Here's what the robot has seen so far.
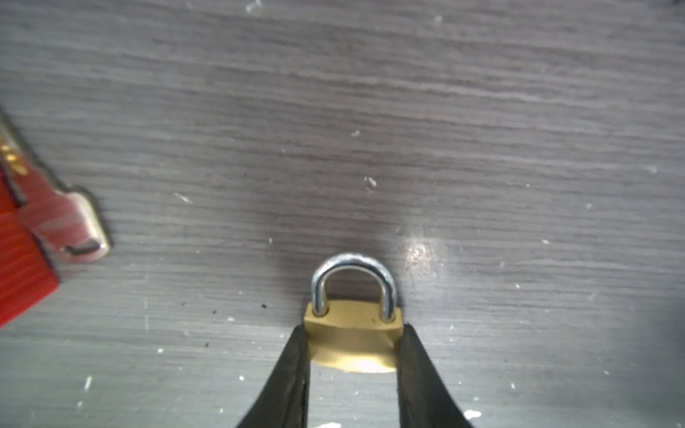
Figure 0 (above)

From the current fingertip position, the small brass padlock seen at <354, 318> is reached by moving 0.002 meters to the right, 0.013 meters up and 0.000 meters back.
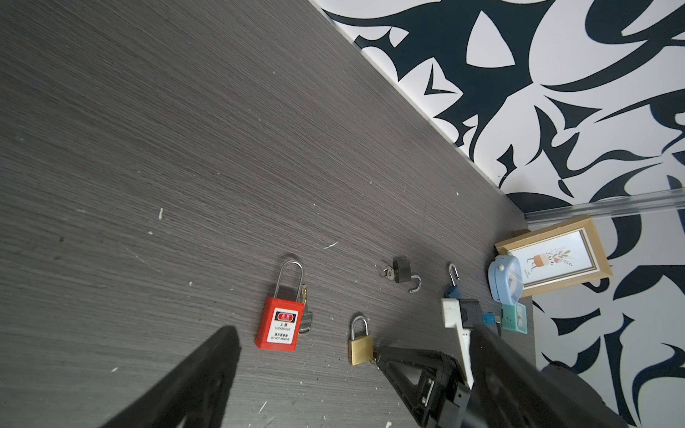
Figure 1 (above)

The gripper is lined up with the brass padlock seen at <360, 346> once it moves 0.014 meters to the right and 0.209 meters down.
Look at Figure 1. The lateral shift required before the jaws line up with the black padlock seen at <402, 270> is 0.086 meters to the right.
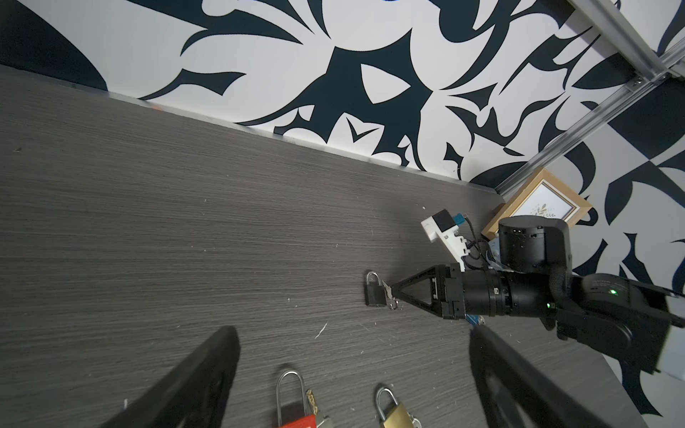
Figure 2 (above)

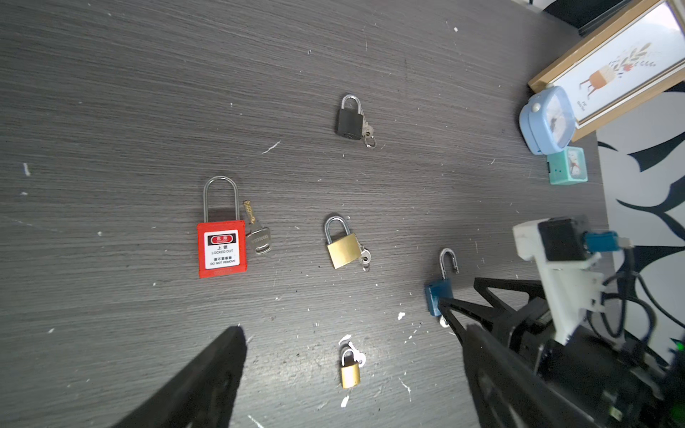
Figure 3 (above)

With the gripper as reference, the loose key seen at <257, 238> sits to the left.
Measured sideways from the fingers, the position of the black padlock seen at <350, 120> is 0.003 meters to the right.
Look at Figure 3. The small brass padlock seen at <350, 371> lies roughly 0.201 meters from the fingertips.
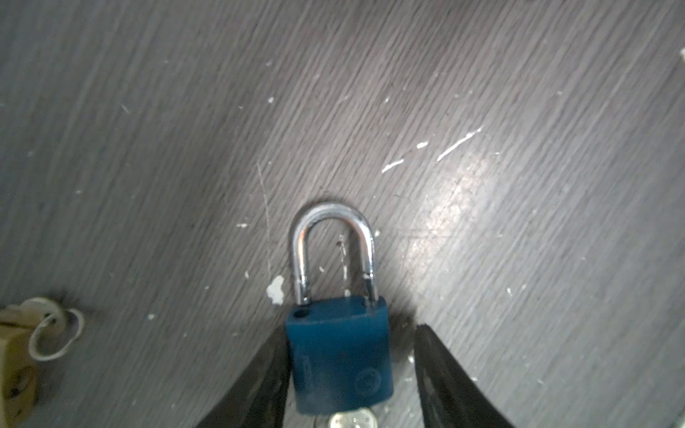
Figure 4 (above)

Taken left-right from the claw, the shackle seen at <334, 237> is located 0.006 meters to the left.
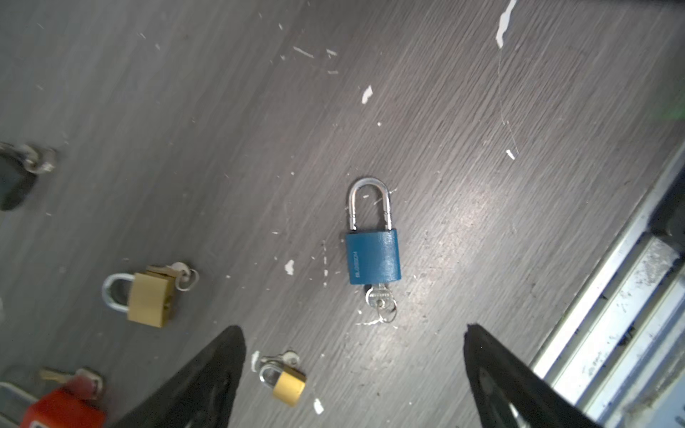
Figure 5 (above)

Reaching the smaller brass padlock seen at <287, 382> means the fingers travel 0.047 meters to the left, 0.105 meters down and 0.044 meters forward.
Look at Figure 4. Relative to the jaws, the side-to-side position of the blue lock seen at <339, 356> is 0.004 meters to the left.
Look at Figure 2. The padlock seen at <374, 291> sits 0.288 meters from the gripper's fingertips.
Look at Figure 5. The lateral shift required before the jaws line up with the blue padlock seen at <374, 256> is 0.018 meters to the right.
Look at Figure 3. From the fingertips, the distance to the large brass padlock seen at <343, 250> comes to 0.175 meters.
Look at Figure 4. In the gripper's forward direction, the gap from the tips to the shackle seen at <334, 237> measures 0.018 meters.
